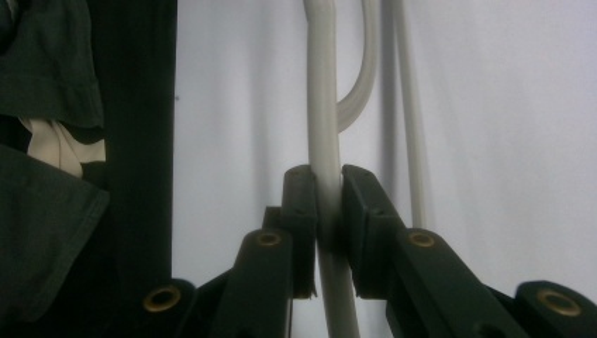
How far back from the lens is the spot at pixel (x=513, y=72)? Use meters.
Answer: Close to 0.208 meters.
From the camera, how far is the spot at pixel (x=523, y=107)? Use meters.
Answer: The depth is 0.202 meters.
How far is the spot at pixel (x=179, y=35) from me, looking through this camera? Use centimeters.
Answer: Its depth is about 21.8 centimeters.
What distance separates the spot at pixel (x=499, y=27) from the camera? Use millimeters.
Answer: Roughly 216 millimeters.
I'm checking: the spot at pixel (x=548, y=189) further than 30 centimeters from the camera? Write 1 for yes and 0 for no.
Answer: 0
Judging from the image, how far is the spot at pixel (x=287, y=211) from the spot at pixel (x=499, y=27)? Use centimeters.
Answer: Just about 23.1 centimeters.
